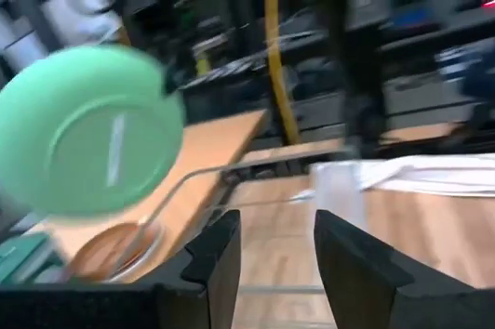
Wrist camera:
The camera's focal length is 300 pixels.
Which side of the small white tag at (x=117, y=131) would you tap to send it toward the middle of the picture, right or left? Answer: left
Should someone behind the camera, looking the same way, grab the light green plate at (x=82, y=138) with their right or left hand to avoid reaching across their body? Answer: left
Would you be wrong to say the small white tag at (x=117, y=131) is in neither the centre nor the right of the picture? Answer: no
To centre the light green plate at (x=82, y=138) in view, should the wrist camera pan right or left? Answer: left
